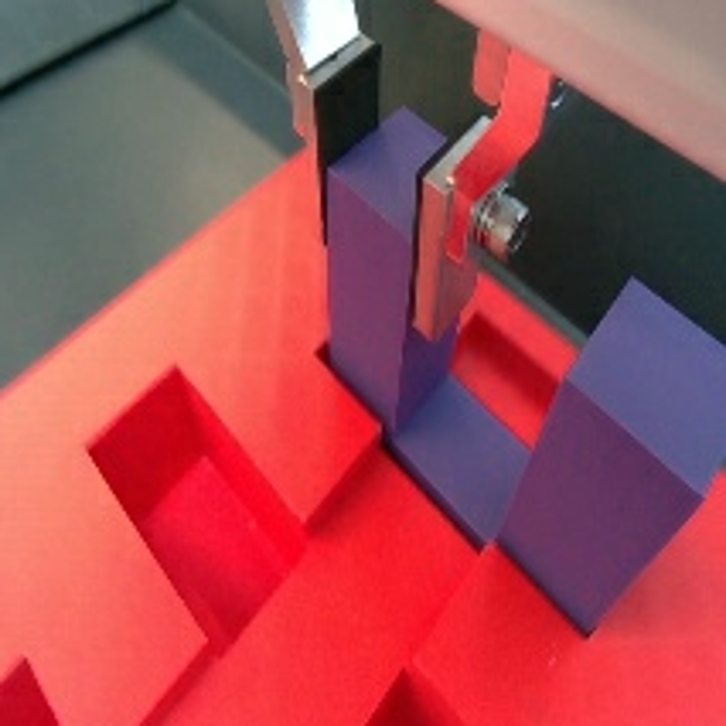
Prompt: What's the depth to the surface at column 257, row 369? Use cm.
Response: It's 17.6 cm away.

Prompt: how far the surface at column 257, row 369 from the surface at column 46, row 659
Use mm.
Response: It's about 83 mm.

